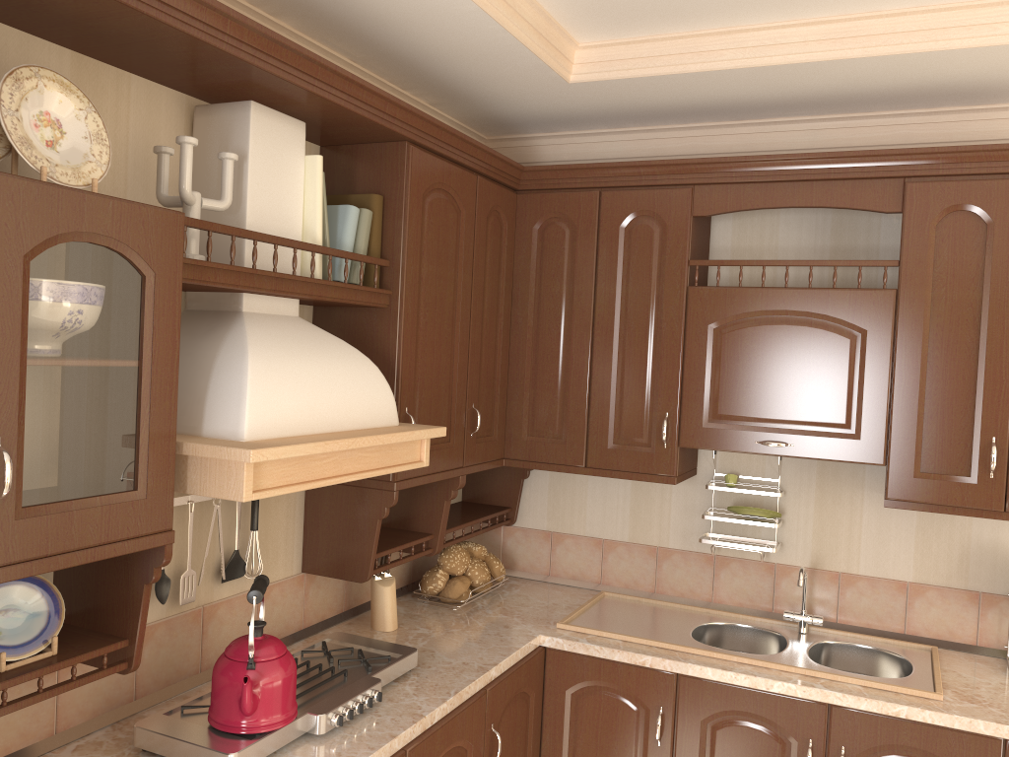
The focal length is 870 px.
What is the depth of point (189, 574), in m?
2.06
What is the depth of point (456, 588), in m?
2.88
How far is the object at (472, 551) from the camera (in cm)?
309.7
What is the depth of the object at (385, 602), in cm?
266.6
